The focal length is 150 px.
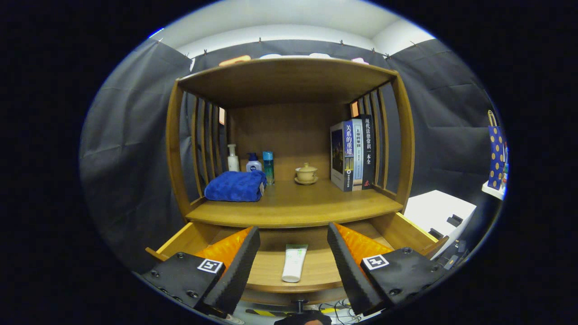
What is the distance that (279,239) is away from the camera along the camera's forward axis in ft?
1.32

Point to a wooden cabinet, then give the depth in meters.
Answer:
(289, 135), 0.641 meters

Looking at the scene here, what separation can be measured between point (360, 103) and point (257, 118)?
455mm

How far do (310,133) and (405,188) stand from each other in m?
0.47

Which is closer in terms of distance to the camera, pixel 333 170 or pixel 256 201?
pixel 256 201

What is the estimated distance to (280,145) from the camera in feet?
2.12

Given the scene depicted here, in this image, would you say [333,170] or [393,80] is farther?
[333,170]

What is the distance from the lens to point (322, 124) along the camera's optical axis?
2.076 ft

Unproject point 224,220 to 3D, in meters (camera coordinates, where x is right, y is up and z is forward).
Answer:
(-0.159, -0.141, 0.298)

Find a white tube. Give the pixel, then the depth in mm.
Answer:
(294, 263), 290 mm

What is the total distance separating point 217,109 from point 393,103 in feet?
3.56

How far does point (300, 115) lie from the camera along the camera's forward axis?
24.69 inches

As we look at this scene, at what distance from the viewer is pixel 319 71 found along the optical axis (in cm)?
31.2

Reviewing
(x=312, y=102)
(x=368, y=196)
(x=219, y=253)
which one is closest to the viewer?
(x=219, y=253)

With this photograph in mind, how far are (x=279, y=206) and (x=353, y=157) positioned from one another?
0.934 feet

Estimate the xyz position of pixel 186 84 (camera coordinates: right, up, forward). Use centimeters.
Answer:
(-30.1, 27.1, 26.3)

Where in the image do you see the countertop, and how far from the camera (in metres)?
(298, 203), 0.401 metres

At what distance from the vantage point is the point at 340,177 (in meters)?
0.49

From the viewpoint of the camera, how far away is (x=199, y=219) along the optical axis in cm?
29.6

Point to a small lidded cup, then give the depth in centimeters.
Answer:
[306, 174], 55.6 centimeters

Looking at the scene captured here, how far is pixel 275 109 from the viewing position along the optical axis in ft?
2.04

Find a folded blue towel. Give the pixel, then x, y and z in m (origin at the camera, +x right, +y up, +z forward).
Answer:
[235, 186], at (-0.171, -0.062, 0.420)
